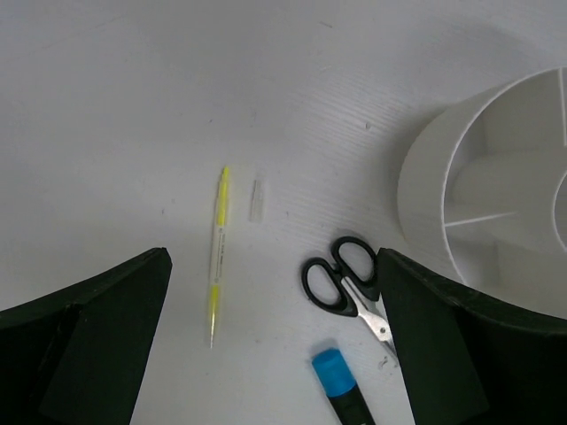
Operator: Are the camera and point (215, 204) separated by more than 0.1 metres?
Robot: yes
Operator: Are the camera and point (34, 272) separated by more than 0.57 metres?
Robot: no
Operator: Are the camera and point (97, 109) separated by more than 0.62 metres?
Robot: no
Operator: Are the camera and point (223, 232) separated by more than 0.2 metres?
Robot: yes
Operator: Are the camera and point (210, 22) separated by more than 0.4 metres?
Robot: no
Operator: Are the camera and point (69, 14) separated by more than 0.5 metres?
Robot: no
